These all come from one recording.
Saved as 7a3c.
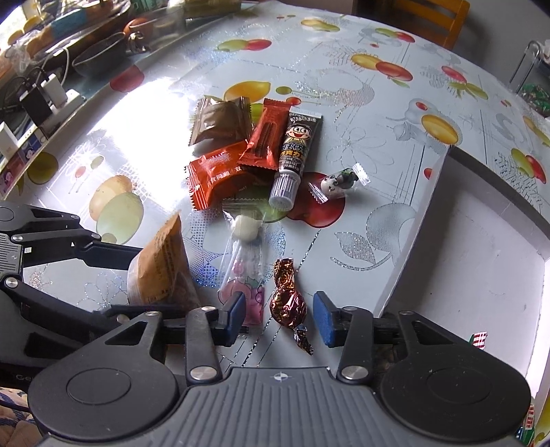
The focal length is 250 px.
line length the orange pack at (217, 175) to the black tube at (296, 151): 3 inches
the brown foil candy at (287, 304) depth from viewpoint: 7 inches
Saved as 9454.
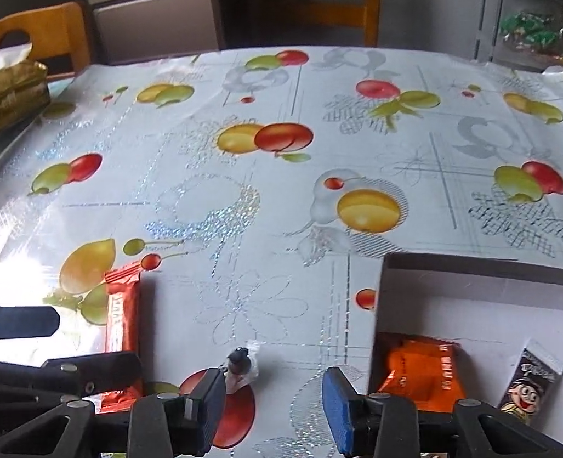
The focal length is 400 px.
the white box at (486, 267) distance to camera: 10 inches
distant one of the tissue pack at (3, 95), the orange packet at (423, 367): the tissue pack
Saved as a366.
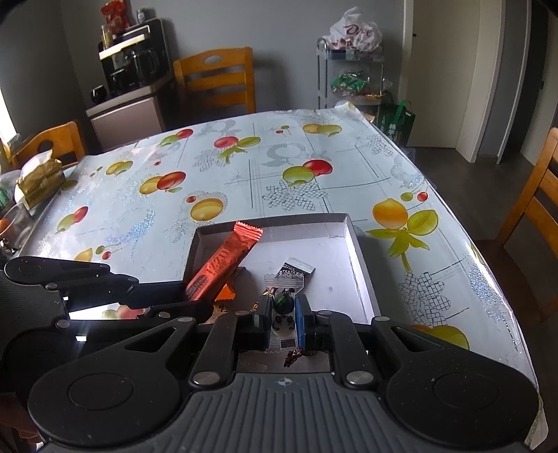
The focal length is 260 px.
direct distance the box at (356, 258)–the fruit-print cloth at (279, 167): 10 inches
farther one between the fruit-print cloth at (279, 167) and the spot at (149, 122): the spot at (149, 122)
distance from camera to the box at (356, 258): 11 inches
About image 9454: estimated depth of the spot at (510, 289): 10 inches
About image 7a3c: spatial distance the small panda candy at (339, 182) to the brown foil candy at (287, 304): 4 inches
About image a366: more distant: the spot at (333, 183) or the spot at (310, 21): the spot at (310, 21)
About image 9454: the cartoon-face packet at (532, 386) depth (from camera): 8 inches
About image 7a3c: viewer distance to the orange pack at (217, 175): 8 inches
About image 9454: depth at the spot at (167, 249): 13 inches
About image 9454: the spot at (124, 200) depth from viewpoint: 15 inches
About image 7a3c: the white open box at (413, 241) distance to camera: 6 inches
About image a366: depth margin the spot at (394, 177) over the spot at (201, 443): 14 inches
